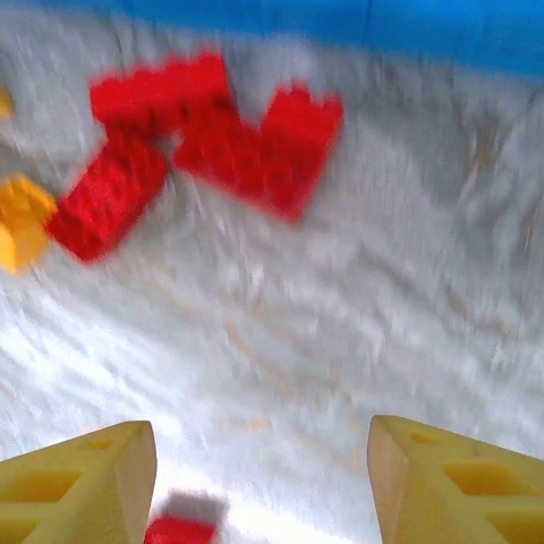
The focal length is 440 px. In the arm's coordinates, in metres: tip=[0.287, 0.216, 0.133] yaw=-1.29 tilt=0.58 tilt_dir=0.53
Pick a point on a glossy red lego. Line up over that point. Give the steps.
Glossy red lego: pixel (124, 180)
Spot straight below the gripper: (301, 376)
Error right in the picture ≈ -0.079 m
Error up in the picture ≈ 0.094 m
Picture right, in the arm's axes = (cos(yaw), sin(yaw)) = (cos(-1.29), sin(-1.29)) = (0.277, -0.961)
Picture up, in the arm's axes = (-sin(yaw), cos(yaw)) = (0.961, 0.277)
Move = error right × picture right + error up × picture up = -0.079 × (0.277, -0.961) + 0.094 × (0.961, 0.277) = (0.068, 0.102) m
Goal = tip + move = (0.287, 0.216) + (0.068, 0.102) = (0.355, 0.318) m
Distance to move = √(0.068² + 0.102²) = 0.123 m
Lined up to begin with (within 0.02 m)? 0.123 ≥ 0.02, so no
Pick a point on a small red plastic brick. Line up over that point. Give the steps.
Small red plastic brick: pixel (254, 167)
Spot straight below the gripper: (301, 376)
Error right in the picture ≈ -0.017 m
Error up in the picture ≈ 0.094 m
Picture right, in the arm's axes = (cos(yaw), sin(yaw)) = (cos(-1.29), sin(-1.29)) = (0.277, -0.961)
Picture up, in the arm's axes = (-sin(yaw), cos(yaw)) = (0.961, 0.277)
Move = error right × picture right + error up × picture up = -0.017 × (0.277, -0.961) + 0.094 × (0.961, 0.277) = (0.086, 0.042) m
Goal = tip + move = (0.287, 0.216) + (0.086, 0.042) = (0.373, 0.258) m
Distance to move = √(0.086² + 0.042²) = 0.096 m
Lined up to begin with (within 0.02 m)? 0.096 ≥ 0.02, so no
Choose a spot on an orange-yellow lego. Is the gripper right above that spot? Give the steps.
Orange-yellow lego: pixel (5, 218)
Spot straight below the gripper: (301, 376)
Error right in the picture ≈ -0.136 m
Error up in the picture ≈ 0.077 m
Picture right, in the arm's axes = (cos(yaw), sin(yaw)) = (cos(-1.29), sin(-1.29)) = (0.277, -0.961)
Picture up, in the arm's axes = (-sin(yaw), cos(yaw)) = (0.961, 0.277)
Move = error right × picture right + error up × picture up = -0.136 × (0.277, -0.961) + 0.077 × (0.961, 0.277) = (0.036, 0.152) m
Goal = tip + move = (0.287, 0.216) + (0.036, 0.152) = (0.323, 0.368) m
Distance to move = √(0.036² + 0.152²) = 0.156 m
Lined up (within 0.02 m)? 0.156 ≥ 0.02, so no
